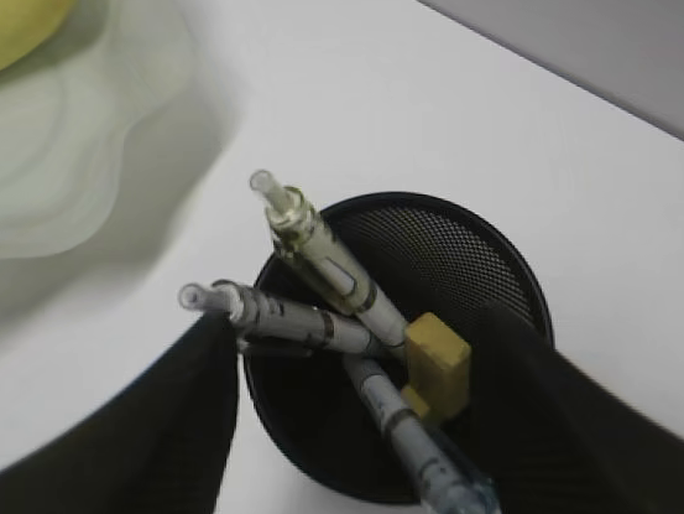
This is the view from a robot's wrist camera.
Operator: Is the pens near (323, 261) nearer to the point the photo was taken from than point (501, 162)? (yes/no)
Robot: yes
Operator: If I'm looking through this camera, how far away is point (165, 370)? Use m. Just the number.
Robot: 0.095
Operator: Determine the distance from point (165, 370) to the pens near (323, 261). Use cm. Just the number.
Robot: 6.8
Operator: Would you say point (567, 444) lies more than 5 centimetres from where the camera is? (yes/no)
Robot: yes
